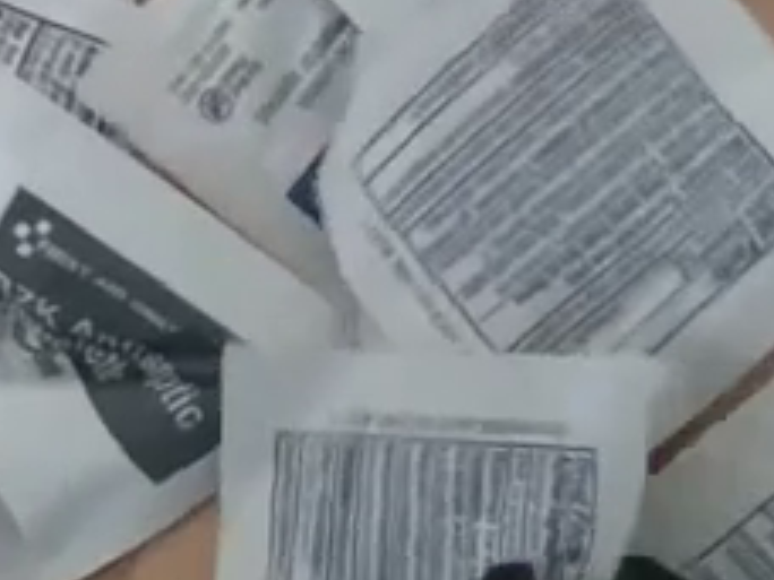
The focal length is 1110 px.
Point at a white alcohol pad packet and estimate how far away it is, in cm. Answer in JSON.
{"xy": [609, 188], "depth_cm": 11.3}
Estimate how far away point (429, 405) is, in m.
0.114
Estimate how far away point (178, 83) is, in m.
0.125
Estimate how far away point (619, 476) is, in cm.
10.8
